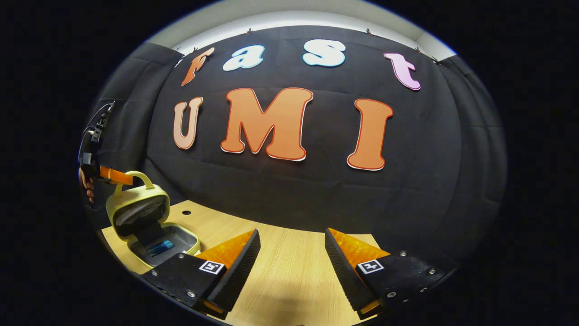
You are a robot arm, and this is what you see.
What's the additional depth of pixel (181,112) compared with the wooden table at (289,267)? A rough figure will do.
Pixel (181,112) is farther by 20 centimetres.
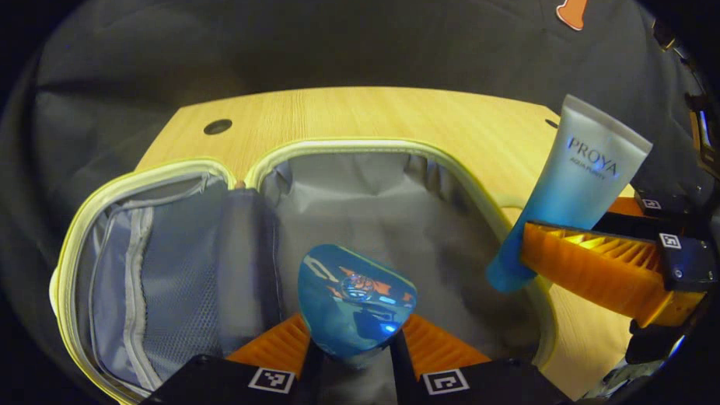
What's the additional depth of the wooden table at (360,113) compared with pixel (400,208)? A rough figure will do.
The wooden table at (360,113) is farther by 22 centimetres.
